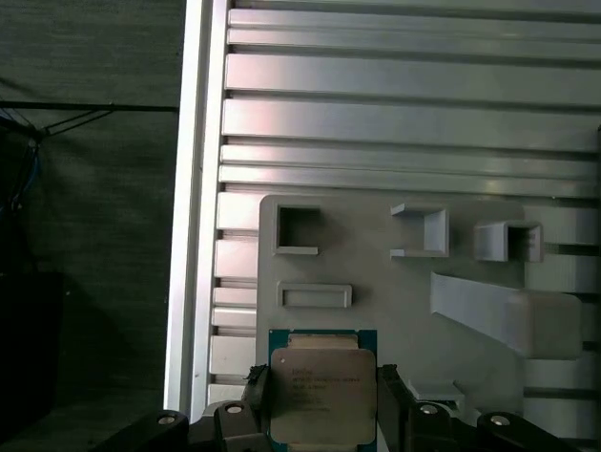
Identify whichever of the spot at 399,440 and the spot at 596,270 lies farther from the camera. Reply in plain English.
Comparing how far the spot at 399,440 and the spot at 596,270 are from the camera, the farther is the spot at 596,270.
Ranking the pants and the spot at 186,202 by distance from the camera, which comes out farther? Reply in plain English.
I can't tell, because I don't see any pants.
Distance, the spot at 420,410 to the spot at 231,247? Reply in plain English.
The segment joining the spot at 420,410 and the spot at 231,247 has a length of 23.0 cm.
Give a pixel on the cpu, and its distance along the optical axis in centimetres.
317,389, 15.1 cm
